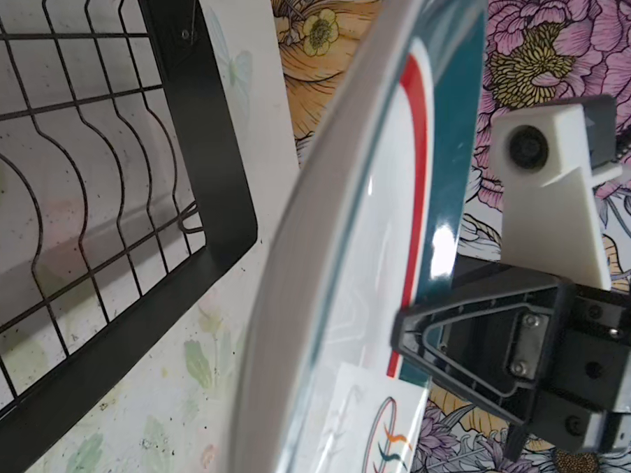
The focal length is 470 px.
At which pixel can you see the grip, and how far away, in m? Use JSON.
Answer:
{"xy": [422, 322], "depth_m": 0.209}

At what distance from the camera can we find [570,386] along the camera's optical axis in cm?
23.5

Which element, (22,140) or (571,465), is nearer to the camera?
(22,140)

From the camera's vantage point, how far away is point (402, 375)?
215mm

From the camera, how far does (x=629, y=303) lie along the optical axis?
0.229 metres

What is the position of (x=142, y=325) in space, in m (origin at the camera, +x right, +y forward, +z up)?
(-0.101, 0.257, -0.048)

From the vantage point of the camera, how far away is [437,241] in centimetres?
20.7

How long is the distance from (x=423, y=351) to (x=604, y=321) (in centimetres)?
8.3

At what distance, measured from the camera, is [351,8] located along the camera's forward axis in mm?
728

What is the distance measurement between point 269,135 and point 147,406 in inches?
14.62

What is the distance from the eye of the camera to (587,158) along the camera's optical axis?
9.38 inches

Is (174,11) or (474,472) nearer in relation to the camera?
(174,11)

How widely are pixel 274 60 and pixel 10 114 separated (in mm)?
472

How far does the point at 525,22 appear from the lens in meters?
0.674

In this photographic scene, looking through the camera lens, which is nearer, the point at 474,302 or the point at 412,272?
the point at 412,272

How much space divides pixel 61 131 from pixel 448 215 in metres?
0.222

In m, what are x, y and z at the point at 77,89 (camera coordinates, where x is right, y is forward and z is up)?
(-0.151, 0.278, 0.087)

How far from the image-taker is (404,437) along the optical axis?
0.732 feet
